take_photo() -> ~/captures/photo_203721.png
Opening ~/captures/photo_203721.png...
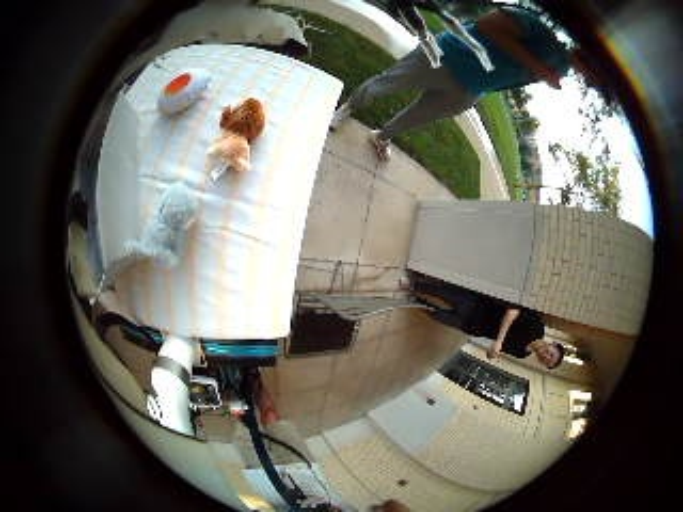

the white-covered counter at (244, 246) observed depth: 28.8 cm
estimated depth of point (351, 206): 131.1 cm
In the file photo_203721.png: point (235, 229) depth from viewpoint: 27.5 cm
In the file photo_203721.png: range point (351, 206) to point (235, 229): 107.9 cm
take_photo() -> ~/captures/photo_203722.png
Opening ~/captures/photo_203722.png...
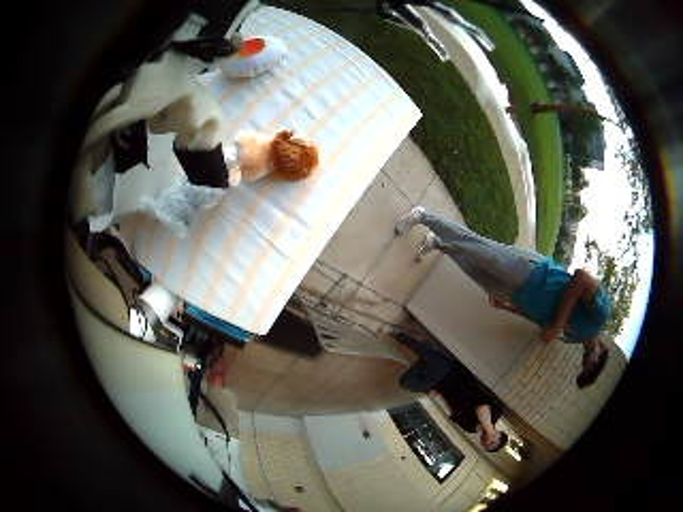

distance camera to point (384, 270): 139.8 cm
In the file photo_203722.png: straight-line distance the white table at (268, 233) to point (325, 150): 19.7 cm
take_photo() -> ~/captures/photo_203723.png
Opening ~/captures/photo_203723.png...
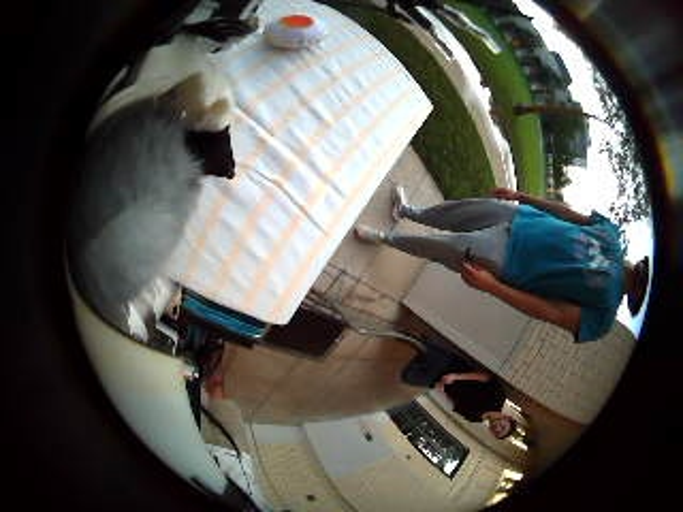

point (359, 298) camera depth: 138.5 cm
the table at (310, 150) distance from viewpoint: 25.9 cm
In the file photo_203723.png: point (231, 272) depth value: 23.8 cm
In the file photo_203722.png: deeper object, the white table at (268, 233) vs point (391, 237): point (391, 237)
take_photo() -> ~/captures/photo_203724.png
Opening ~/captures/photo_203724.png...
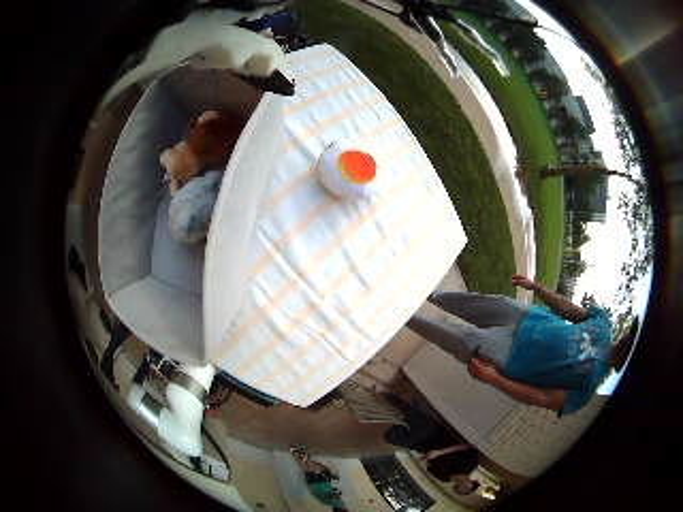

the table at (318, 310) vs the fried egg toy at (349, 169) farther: the table
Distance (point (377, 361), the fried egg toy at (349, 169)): 170.6 cm
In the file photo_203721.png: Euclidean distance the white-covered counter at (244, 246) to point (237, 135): 21.5 cm
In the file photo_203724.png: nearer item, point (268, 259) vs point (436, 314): point (268, 259)
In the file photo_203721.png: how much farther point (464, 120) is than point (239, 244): 236.1 cm
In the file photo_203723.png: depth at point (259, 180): 23.2 cm
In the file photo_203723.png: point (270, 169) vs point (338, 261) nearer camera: point (270, 169)
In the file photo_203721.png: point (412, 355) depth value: 221.5 cm
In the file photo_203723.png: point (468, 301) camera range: 116.5 cm
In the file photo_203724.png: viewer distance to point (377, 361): 130.2 cm
